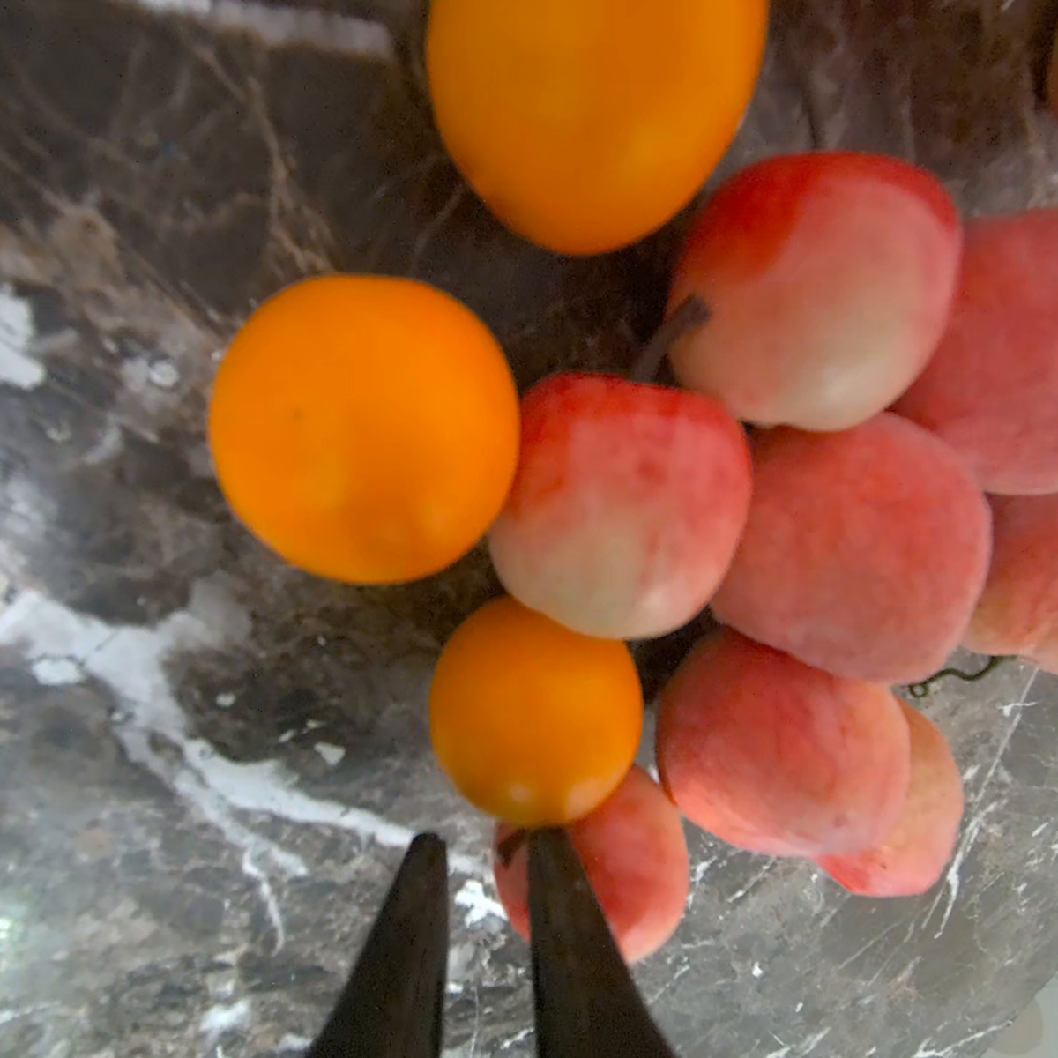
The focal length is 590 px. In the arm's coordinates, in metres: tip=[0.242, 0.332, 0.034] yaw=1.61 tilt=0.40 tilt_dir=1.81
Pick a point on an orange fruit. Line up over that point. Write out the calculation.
Orange fruit: pixel (533, 689)
Going straight down, the gripper lands at: (447, 765)
Error right in the image ≈ 0.004 m
Error up in the image ≈ 0.034 m
Image right, in the arm's axes = (cos(yaw), sin(yaw)) = (cos(1.61), sin(1.61)) = (-0.039, 0.999)
Image up, in the arm's axes = (-sin(yaw), cos(yaw)) = (-0.999, -0.039)
Move = error right × image right + error up × image up = 0.004 × (-0.039, 0.999) + 0.034 × (-0.999, -0.039) = (-0.034, 0.003) m
New position = tip + move = (0.242, 0.332) + (-0.034, 0.003) = (0.208, 0.335) m
Length of the move = √((-0.034)² + 0.003²) = 0.034 m
Lined up before the move (within 0.02 m)? 0.034 ≥ 0.02, so no
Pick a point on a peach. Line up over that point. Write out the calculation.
Peach: pixel (781, 743)
Going straight down, the gripper lands at: (447, 765)
Error right in the image ≈ 0.048 m
Error up in the image ≈ 0.016 m
Image right, in the arm's axes = (cos(yaw), sin(yaw)) = (cos(1.61), sin(1.61)) = (-0.039, 0.999)
Image up, in the arm's axes = (-sin(yaw), cos(yaw)) = (-0.999, -0.039)
Move = error right × image right + error up × image up = 0.048 × (-0.039, 0.999) + 0.016 × (-0.999, -0.039) = (-0.018, 0.047) m
New position = tip + move = (0.242, 0.332) + (-0.018, 0.047) = (0.224, 0.379) m
Length of the move = √((-0.018)² + 0.047²) = 0.050 m
Lined up before the move (within 0.02 m)? 0.050 ≥ 0.02, so no
